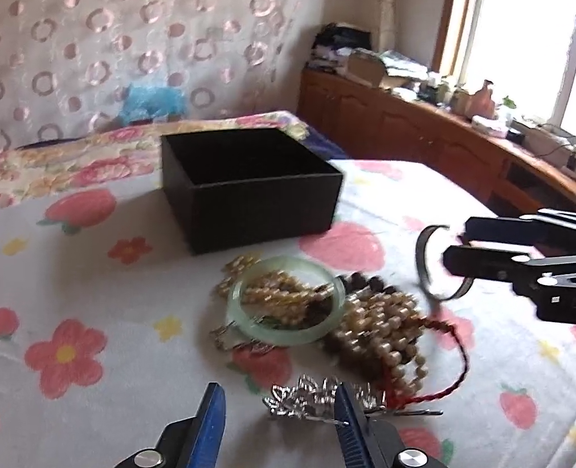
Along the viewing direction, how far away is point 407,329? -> 0.20 meters.
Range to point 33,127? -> 1.55 meters.
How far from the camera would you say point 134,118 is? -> 1.78 meters.
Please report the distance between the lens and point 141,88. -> 1.82 meters.
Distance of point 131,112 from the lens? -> 1.80 meters.
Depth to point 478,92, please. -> 1.43 meters.
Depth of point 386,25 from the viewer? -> 1.86 meters.
